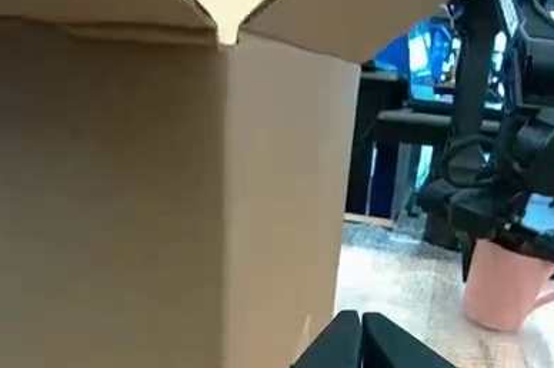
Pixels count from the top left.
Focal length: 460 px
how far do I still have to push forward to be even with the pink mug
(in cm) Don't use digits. thirty-six centimetres
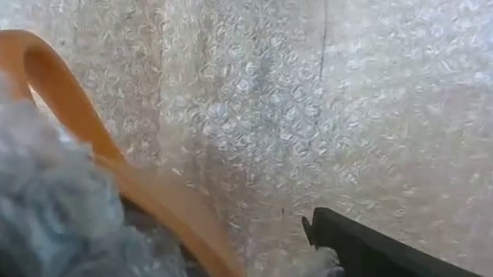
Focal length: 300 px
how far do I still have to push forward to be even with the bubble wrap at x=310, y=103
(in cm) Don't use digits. five centimetres
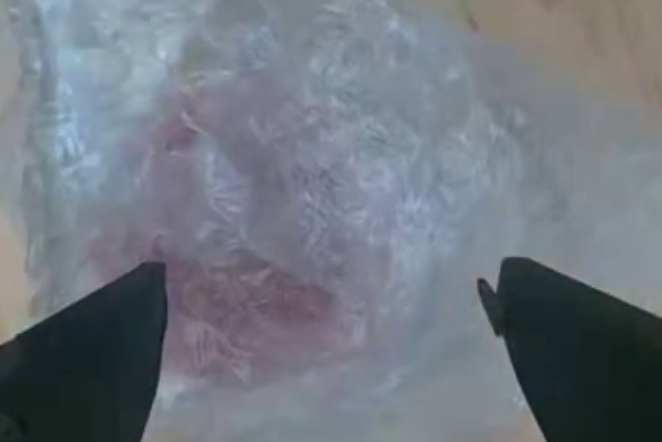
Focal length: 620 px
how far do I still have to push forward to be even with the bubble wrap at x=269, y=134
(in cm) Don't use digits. fifteen centimetres
